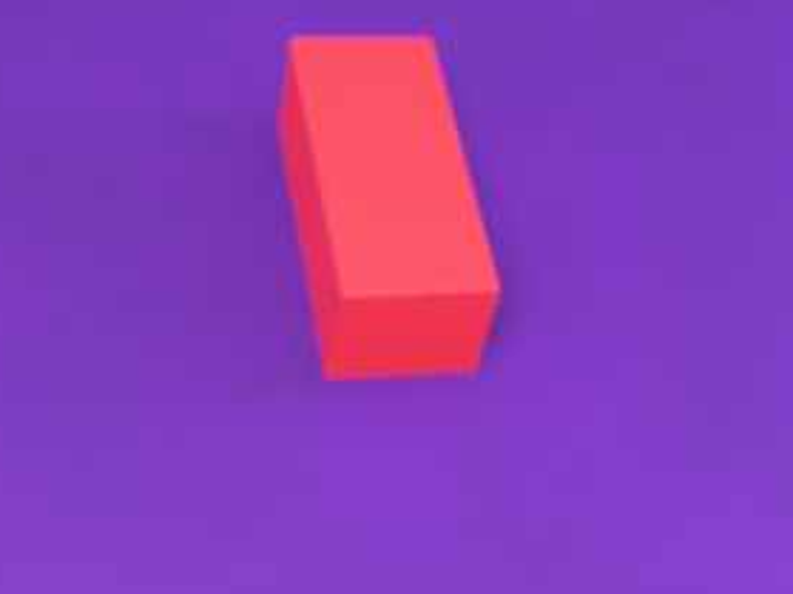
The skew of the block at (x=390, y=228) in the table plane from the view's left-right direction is 80 degrees.
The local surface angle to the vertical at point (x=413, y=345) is 0 degrees.
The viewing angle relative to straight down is 40 degrees.
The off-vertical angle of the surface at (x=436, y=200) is 90 degrees.
